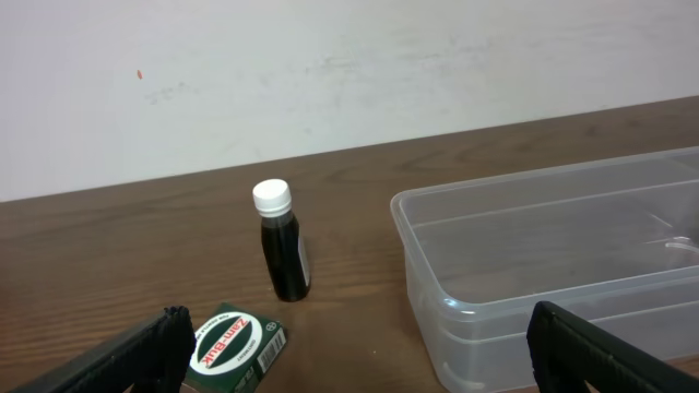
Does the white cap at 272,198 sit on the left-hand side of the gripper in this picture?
Yes
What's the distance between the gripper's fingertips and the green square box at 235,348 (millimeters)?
Approximately 215 mm
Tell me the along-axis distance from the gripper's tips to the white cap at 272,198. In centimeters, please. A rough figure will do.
Approximately 19 cm
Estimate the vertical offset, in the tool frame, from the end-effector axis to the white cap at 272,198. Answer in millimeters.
Down by 58 mm
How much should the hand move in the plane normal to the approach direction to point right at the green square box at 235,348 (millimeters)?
Left by 90 mm, down by 153 mm
